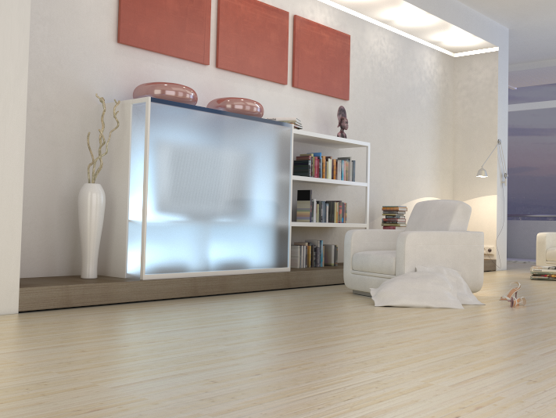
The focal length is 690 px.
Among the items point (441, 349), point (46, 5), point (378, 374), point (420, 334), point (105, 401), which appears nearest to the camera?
point (105, 401)

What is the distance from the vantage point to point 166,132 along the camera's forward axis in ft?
18.0

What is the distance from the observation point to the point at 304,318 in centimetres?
454

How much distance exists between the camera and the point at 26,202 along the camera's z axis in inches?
212

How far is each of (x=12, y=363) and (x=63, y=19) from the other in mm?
3394

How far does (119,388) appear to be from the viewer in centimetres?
259

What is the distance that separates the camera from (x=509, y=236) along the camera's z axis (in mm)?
13460

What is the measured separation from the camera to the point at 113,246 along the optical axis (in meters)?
5.59

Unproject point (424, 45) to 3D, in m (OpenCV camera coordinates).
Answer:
(2.07, -2.30, 9.64)

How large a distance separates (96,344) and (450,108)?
7.86 meters

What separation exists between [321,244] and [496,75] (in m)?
4.32

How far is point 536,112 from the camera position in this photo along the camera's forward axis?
16049 mm

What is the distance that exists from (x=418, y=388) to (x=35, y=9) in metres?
4.29

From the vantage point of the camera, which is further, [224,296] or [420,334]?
[224,296]

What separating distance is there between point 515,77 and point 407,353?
10836 millimetres

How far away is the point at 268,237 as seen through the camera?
20.8 ft

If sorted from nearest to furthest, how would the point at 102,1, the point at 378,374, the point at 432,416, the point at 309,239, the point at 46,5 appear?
the point at 432,416 → the point at 378,374 → the point at 46,5 → the point at 102,1 → the point at 309,239

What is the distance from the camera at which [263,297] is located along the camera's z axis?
5.73 m

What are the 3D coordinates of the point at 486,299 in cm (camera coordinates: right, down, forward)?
(178, 78, 586)

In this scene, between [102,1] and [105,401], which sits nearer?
[105,401]

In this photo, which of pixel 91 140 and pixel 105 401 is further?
pixel 91 140

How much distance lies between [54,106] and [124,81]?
70 cm

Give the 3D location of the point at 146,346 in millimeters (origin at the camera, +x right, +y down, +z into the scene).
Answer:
(-638, 669, 3452)
